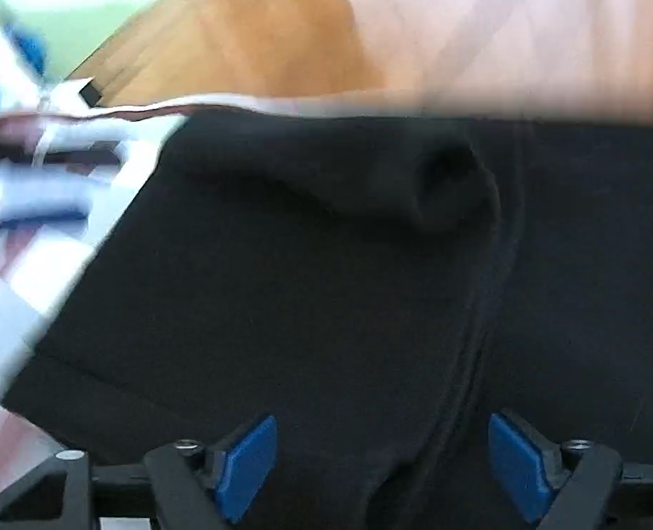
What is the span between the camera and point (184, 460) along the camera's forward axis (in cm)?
9.1

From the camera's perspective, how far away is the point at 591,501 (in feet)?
0.222

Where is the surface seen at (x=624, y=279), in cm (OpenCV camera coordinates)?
(13.7, 0.5, 21.8)

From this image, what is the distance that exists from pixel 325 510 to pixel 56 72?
1015mm

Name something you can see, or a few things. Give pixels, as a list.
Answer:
- sleeve roll (432, 186)

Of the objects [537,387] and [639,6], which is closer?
[537,387]

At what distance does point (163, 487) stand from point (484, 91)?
0.379m

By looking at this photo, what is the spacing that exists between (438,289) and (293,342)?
66mm

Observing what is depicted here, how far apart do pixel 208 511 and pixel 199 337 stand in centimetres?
17.7

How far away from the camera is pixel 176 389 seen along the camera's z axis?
0.228 m

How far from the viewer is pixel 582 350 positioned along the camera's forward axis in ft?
0.628

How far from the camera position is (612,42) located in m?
0.367

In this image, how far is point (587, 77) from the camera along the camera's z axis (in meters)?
0.352

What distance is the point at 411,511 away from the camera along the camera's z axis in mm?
168

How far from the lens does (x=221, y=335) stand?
0.789 feet

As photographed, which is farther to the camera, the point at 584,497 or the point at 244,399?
the point at 244,399

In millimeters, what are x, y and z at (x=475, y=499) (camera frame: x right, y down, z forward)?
(51, 81, 167)

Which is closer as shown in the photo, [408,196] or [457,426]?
[457,426]
